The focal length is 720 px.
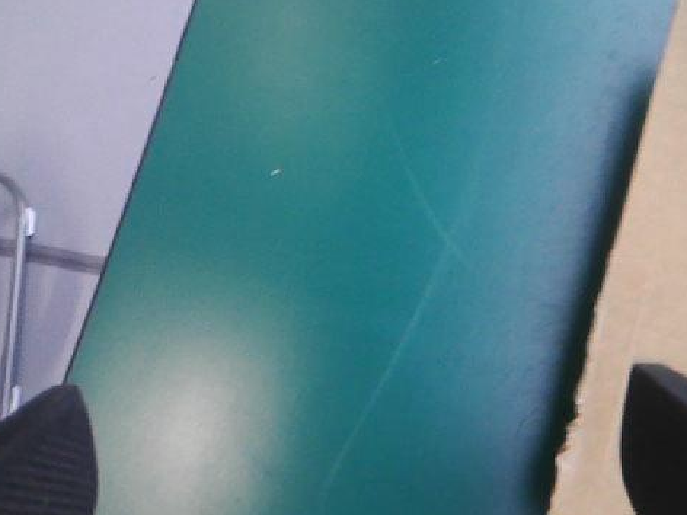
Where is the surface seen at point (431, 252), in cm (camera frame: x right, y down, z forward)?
(4.8, -0.3, 39.2)

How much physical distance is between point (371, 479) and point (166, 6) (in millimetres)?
307

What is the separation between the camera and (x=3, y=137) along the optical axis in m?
0.432

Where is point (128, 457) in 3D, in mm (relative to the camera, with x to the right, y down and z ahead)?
(-114, 107, 389)

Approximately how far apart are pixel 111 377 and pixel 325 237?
14.1 centimetres

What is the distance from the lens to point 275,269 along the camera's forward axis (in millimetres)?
403

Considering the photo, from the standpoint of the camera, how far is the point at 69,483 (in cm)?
11.1

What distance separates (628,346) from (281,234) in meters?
0.190

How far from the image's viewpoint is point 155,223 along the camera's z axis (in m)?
0.421

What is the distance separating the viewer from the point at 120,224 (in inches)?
16.52

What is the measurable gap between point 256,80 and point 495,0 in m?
0.150

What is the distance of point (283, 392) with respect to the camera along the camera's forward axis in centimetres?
38.5

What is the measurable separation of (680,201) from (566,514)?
0.539 feet

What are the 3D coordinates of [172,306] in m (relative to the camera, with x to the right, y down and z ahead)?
(-0.096, 0.027, 0.407)

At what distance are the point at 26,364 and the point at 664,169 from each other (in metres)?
0.349

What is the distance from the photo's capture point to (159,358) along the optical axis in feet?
1.313

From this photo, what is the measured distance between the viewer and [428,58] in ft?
1.386

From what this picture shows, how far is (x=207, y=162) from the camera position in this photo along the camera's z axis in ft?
1.397
